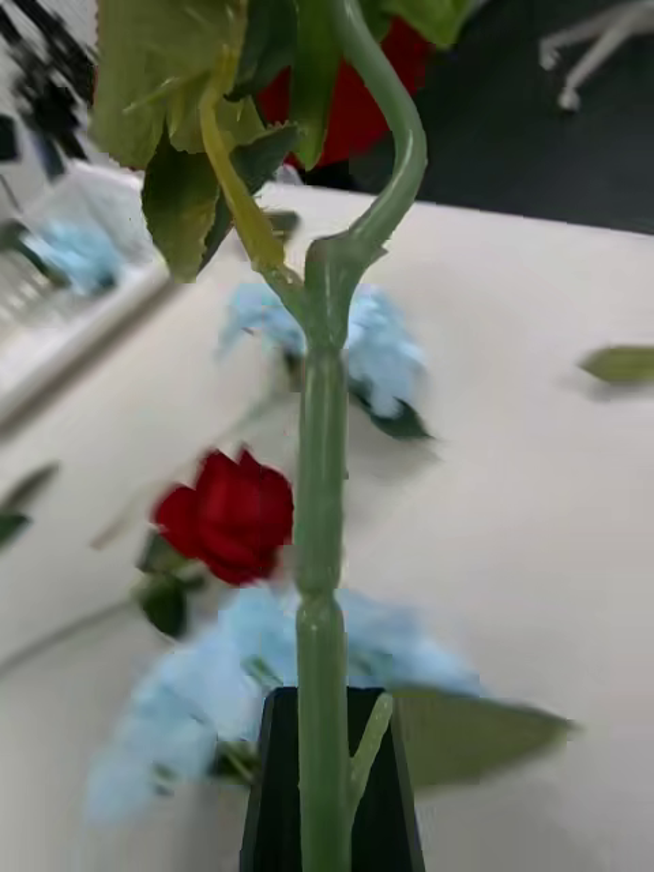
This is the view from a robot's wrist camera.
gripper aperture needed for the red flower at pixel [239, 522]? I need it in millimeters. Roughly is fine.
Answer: Roughly 69 millimeters
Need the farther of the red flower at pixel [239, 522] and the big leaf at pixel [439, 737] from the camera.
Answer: The red flower
